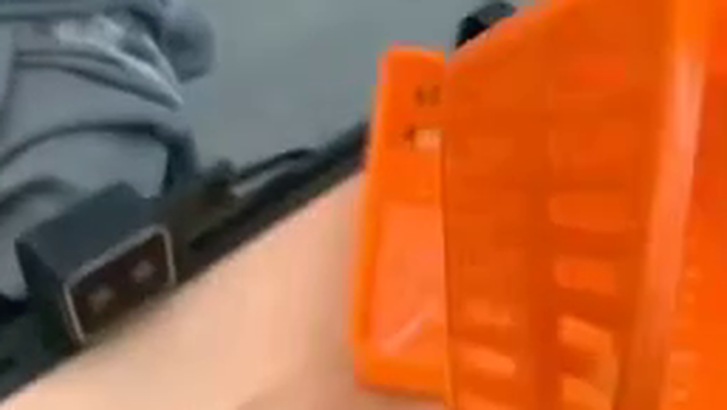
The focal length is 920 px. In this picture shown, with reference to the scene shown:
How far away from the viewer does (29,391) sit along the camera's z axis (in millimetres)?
361

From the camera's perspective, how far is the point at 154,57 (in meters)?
0.756

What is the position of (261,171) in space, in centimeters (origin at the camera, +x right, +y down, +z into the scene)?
(-4.2, -1.3, 41.8)

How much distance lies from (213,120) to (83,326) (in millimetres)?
1135

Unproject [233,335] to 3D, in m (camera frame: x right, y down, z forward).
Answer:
(-0.052, 0.054, 0.386)

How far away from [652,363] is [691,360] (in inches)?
4.02

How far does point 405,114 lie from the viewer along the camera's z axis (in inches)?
16.00

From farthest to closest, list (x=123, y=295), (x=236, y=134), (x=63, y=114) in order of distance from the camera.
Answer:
(x=236, y=134), (x=63, y=114), (x=123, y=295)

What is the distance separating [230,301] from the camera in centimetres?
39.5

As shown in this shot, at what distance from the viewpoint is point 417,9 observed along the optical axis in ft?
5.527

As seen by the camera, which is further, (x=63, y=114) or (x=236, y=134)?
(x=236, y=134)

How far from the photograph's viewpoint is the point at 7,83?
0.642 metres

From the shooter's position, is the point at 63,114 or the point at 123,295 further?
the point at 63,114

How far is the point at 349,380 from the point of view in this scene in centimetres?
38.2

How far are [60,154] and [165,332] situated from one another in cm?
29.9

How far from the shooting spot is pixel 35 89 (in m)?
0.654

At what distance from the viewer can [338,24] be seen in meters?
1.630

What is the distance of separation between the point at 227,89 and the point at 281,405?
118.0cm

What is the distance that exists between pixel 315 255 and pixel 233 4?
49.81 inches

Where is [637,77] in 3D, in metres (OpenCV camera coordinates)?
(0.029, -0.014, 0.097)

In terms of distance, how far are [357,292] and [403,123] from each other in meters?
0.087

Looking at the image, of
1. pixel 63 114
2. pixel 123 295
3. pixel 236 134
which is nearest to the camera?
pixel 123 295
